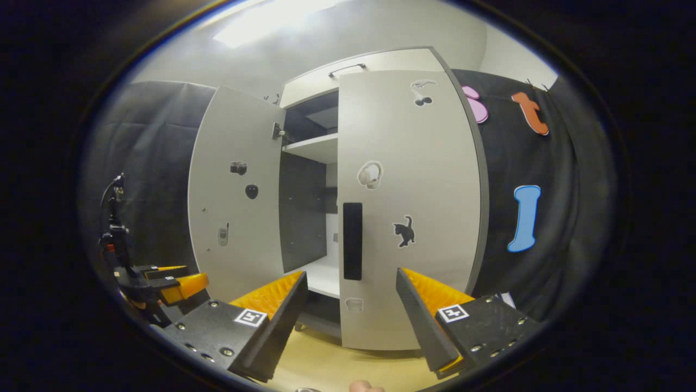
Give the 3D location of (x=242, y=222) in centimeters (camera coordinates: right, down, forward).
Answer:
(-27.1, 6.5, 37.7)

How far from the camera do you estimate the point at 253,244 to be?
406 millimetres

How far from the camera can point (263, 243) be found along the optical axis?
1.432 ft

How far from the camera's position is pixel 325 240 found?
738 millimetres

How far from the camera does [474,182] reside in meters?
0.23

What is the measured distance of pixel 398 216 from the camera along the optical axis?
262mm

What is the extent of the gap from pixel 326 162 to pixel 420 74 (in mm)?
528

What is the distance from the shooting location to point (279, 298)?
0.310 feet

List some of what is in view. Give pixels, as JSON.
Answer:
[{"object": "cabinet", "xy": [380, 60]}, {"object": "black handle", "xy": [352, 240]}]

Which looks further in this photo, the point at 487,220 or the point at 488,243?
the point at 488,243

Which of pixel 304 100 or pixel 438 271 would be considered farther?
pixel 304 100

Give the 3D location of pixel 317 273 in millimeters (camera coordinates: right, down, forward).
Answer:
(-110, 290, 553)

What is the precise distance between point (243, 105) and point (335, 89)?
251 mm

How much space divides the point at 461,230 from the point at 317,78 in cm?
58.8

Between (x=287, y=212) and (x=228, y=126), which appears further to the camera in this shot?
(x=287, y=212)

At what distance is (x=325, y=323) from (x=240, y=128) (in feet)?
2.33

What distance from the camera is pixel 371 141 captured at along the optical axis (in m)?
0.27

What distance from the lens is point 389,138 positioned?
0.26 metres
